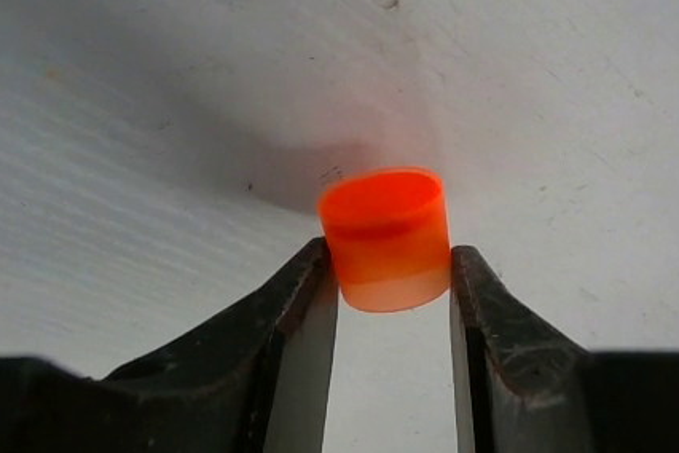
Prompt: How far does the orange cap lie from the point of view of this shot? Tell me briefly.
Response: Roughly 12.7 centimeters.

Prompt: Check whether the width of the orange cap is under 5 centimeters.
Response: yep

